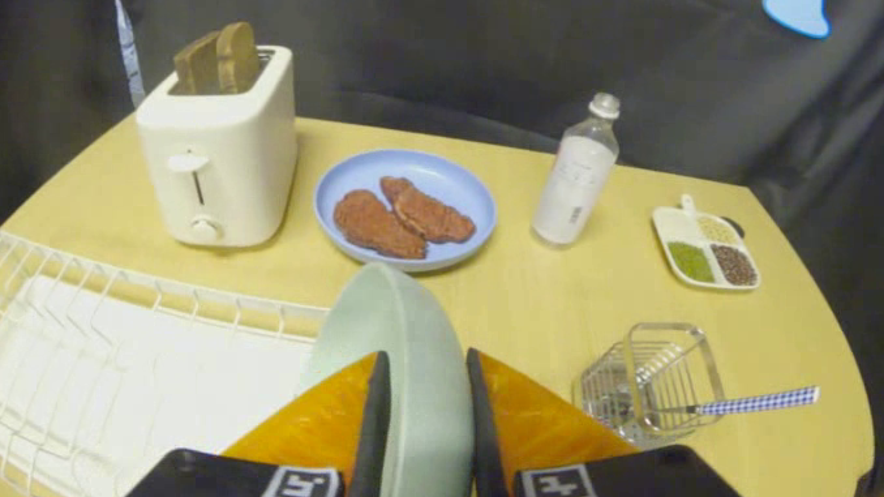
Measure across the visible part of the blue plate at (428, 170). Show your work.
Physical size ≈ 20.6 cm
Opposite edges: (316, 211), (496, 211)
Size in pixels = 496 - 316 = 180 px
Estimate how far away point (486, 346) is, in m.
0.359
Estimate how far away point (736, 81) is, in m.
0.619
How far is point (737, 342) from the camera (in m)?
0.383
